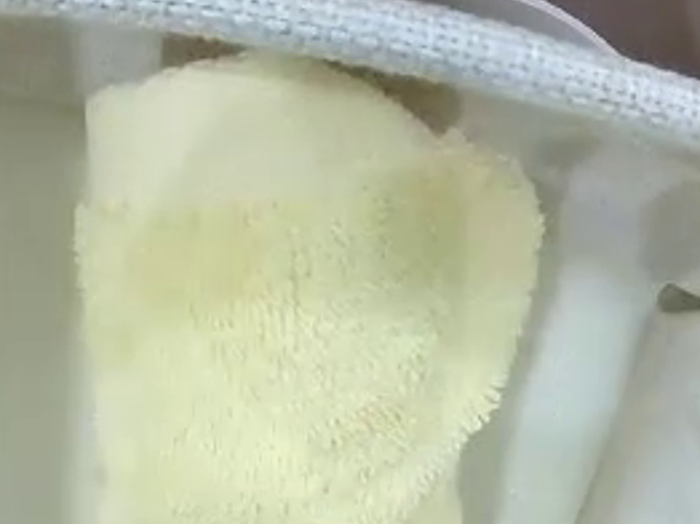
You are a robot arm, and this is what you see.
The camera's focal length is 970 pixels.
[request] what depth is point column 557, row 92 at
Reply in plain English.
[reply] Estimated at 3.7 inches.
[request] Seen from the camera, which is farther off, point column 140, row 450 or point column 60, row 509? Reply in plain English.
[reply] My answer is point column 60, row 509.
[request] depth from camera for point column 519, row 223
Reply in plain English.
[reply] 5.7 inches, roughly.
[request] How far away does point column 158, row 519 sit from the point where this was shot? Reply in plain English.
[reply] Around 5.7 inches.
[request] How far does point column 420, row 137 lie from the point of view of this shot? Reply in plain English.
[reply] I'd say 5.2 inches.
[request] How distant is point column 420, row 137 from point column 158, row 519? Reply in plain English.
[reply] Somewhere around 2.8 inches.
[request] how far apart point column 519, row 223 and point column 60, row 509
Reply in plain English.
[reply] About 5.5 inches apart.
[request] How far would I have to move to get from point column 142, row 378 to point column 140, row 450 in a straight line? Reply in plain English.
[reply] ~0.5 inches
